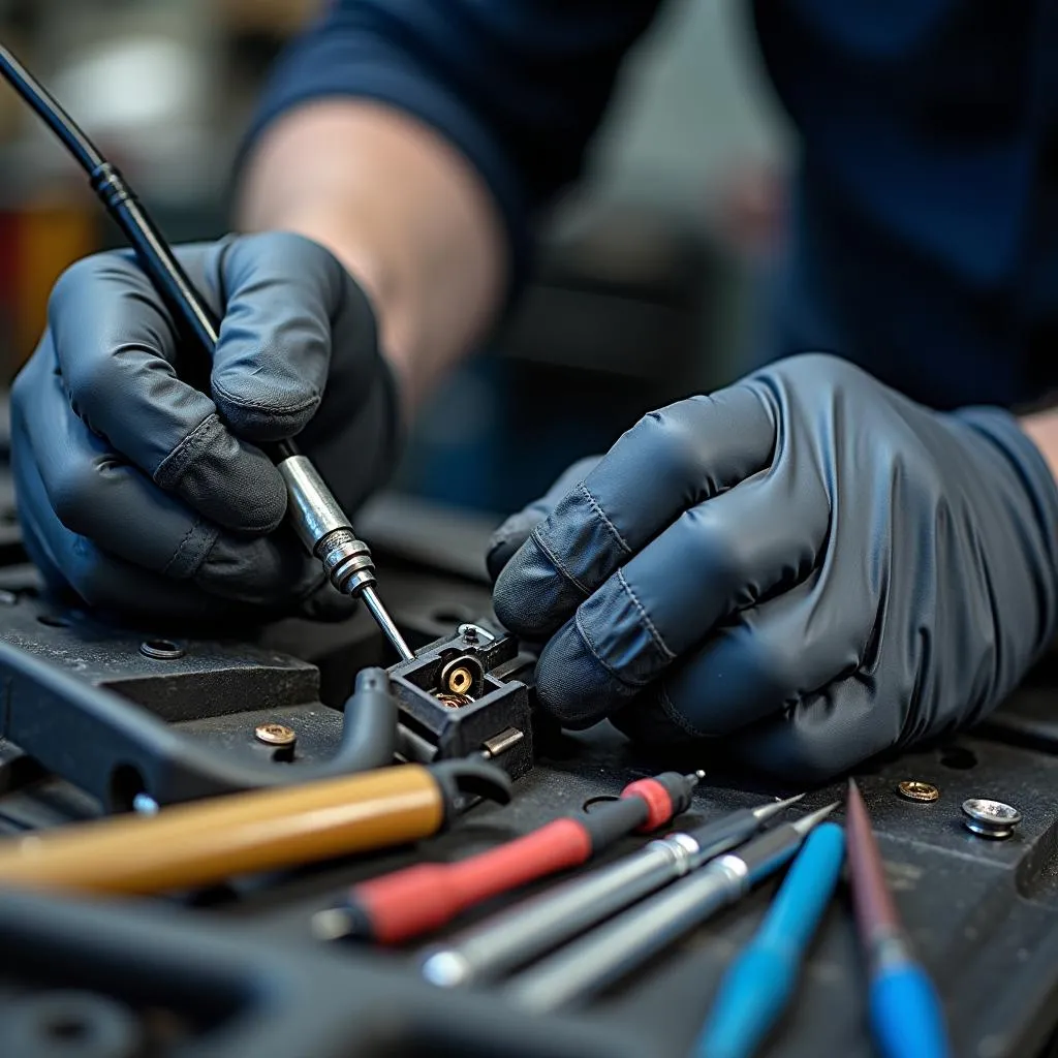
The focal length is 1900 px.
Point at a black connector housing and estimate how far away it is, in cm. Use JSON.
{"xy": [483, 706], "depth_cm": 43.8}
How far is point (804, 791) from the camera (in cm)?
45.9
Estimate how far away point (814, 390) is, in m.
0.497
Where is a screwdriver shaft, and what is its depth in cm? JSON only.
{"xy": [385, 622], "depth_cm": 48.2}
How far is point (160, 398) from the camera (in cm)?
46.6
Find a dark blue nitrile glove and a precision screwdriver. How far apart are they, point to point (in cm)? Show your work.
Dark blue nitrile glove: pixel (189, 448), depth ≈ 46.7 cm
Precision screwdriver: pixel (499, 867), depth ≈ 38.4 cm
Gap across the image ≈ 11.7 cm
Depth gap = 46.7 - 38.4 = 8.3 cm
Distance = sqrt(gap across the image^2 + depth gap^2) = sqrt(11.7^2 + 8.3^2) = 14.3 cm
